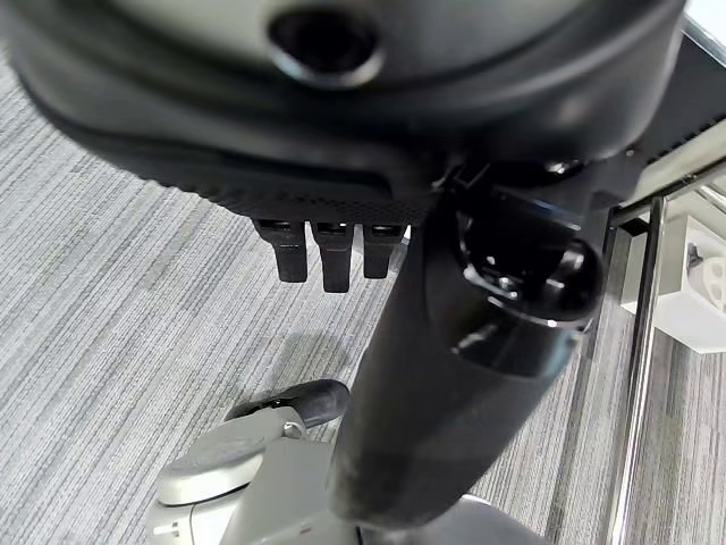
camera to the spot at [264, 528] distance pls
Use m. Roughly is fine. 0.17 m
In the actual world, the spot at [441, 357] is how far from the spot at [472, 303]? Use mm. 13 mm
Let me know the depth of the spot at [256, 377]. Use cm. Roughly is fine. 59 cm
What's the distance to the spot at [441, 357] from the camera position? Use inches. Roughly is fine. 3 in
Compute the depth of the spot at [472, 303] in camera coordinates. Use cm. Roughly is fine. 6 cm
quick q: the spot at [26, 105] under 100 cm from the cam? Yes
